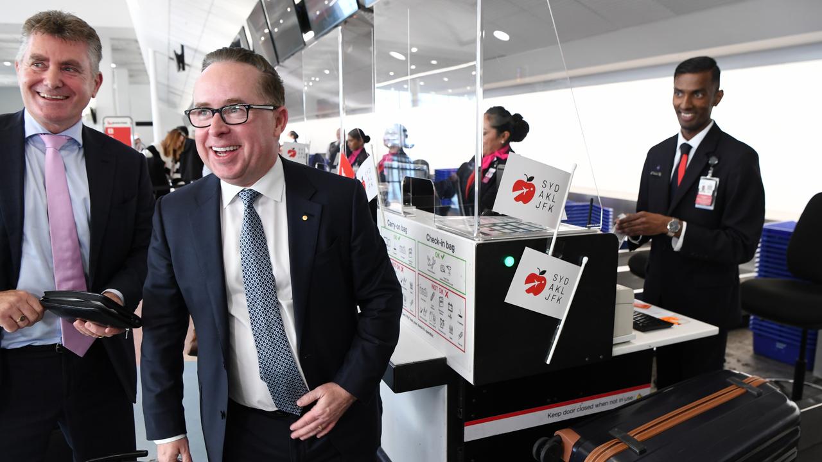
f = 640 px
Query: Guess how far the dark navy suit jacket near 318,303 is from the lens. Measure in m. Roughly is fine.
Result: Approx. 1.11 m.
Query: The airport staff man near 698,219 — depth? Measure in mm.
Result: Approx. 1752 mm.
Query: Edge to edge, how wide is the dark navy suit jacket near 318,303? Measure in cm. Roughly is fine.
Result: Approx. 54 cm.
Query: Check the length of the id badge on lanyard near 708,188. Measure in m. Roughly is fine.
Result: Approx. 0.14 m.
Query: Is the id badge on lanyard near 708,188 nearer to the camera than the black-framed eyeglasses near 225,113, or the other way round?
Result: The black-framed eyeglasses.
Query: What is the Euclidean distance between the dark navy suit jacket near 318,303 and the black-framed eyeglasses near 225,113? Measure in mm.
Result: Approx. 353 mm.
